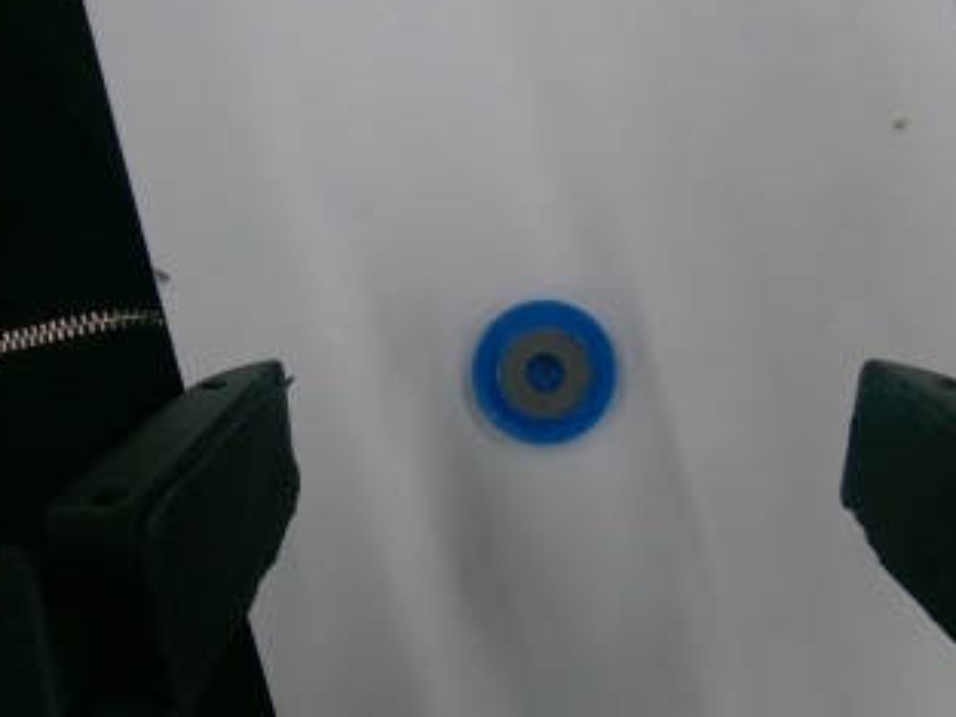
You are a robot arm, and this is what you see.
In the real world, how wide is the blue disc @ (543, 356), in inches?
approximately 1.2 inches
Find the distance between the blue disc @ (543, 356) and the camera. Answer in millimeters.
approximately 139 millimeters
